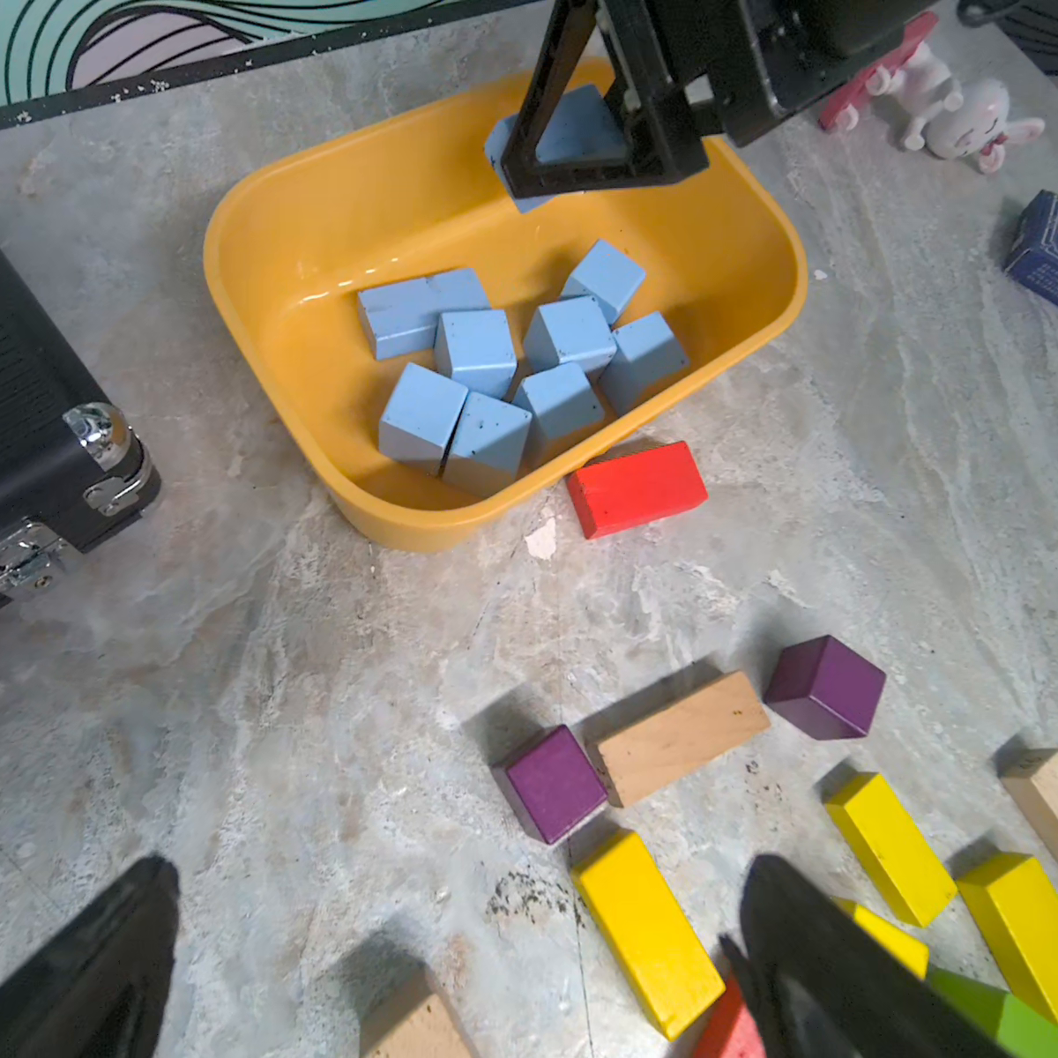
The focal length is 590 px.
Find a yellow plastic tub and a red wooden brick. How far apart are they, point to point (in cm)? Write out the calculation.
Yellow plastic tub: at (264, 273), depth ≈ 26.8 cm
Red wooden brick: at (635, 487), depth ≈ 27.9 cm
Gap in the image plane ≈ 19.3 cm
Depth gap = 27.9 − 26.8 = 1.1 cm
Distance = √(gap in the image plane² + depth gap²) = √(19.3² + 1.1²) = 19.3 cm
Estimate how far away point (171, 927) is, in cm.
9.1
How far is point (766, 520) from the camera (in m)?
0.300
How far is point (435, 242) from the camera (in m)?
0.319
